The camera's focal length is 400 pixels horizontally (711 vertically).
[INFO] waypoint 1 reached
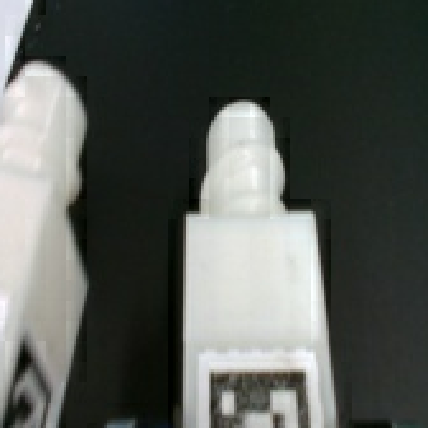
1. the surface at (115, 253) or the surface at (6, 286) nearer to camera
the surface at (6, 286)
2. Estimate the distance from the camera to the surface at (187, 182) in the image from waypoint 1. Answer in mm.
approximately 137 millimeters
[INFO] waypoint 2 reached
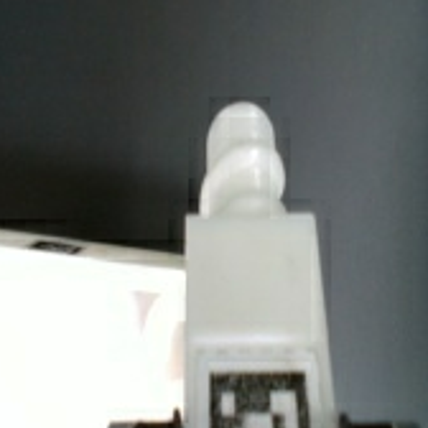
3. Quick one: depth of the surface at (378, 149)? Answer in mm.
approximately 212 millimeters
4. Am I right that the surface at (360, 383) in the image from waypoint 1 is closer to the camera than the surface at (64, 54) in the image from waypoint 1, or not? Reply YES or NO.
YES
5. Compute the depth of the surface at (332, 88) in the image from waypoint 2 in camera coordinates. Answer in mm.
approximately 209 millimeters
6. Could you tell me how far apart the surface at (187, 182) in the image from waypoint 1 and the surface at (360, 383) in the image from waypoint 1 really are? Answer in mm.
approximately 65 millimeters
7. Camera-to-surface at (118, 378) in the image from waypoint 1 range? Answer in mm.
approximately 113 millimeters
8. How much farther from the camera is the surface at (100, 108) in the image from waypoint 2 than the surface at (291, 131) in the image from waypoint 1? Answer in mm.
56 millimeters
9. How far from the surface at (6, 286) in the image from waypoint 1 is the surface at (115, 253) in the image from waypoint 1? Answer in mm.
approximately 41 millimeters
